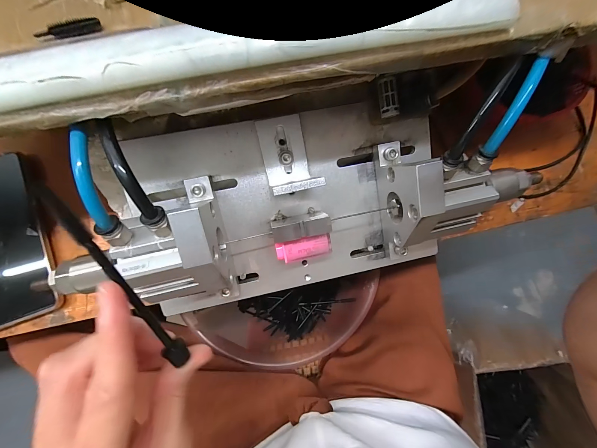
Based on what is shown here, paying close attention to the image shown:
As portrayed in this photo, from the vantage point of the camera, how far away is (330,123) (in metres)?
0.23

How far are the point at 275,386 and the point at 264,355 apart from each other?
0.337 feet

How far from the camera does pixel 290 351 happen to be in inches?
18.75

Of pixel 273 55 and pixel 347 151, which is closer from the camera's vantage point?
pixel 273 55

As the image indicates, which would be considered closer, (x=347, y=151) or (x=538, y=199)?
(x=347, y=151)

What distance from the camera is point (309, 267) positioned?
0.25 m

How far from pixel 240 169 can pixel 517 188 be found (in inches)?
9.24

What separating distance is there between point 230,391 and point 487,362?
20.48 inches

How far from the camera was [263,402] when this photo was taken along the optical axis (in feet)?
1.23

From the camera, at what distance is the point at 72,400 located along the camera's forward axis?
0.332ft

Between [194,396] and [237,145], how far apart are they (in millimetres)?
328

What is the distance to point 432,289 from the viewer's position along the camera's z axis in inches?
16.49

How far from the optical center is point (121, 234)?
164 millimetres

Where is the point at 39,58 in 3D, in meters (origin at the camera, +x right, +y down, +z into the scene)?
(-0.127, -0.081, 0.127)

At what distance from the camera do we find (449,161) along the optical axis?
179mm

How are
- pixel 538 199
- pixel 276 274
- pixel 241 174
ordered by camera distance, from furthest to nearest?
pixel 538 199, pixel 276 274, pixel 241 174

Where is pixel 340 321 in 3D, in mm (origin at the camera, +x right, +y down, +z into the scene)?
(78, 180, 477)

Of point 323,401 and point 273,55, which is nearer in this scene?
point 273,55

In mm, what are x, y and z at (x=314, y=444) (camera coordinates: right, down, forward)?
(17, 234, 274)

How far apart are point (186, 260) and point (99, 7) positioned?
151 mm

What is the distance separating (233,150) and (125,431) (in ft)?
0.62

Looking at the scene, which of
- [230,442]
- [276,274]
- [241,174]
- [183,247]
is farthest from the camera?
[230,442]

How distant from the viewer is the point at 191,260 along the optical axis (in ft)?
0.55
